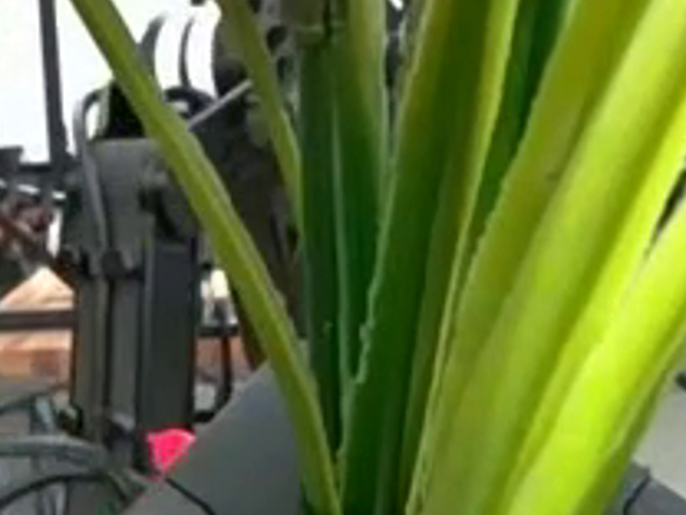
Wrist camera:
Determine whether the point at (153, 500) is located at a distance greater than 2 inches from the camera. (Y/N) Y
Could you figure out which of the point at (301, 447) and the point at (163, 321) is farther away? point at (163, 321)
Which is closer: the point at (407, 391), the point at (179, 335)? point at (407, 391)
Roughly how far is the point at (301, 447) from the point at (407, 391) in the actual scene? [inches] 0.4
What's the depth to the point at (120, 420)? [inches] 16.6
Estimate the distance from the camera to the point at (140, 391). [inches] 16.7
